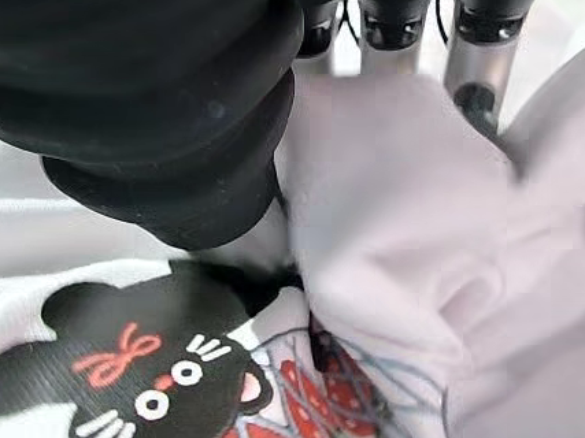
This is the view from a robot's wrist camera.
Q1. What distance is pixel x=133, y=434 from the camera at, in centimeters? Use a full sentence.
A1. Pixel x=133, y=434 is at a depth of 6.6cm.

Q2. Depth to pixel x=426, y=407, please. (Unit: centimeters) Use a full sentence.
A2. From the lens, pixel x=426, y=407 is about 7.3cm away.

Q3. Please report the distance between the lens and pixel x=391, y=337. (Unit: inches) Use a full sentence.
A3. The z-distance from the camera to pixel x=391, y=337 is 2.9in.

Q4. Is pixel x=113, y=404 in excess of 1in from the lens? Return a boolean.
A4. true

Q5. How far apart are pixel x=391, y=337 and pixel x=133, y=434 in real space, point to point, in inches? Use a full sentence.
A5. The distance of pixel x=391, y=337 from pixel x=133, y=434 is about 1.7in.

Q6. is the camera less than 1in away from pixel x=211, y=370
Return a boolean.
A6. false

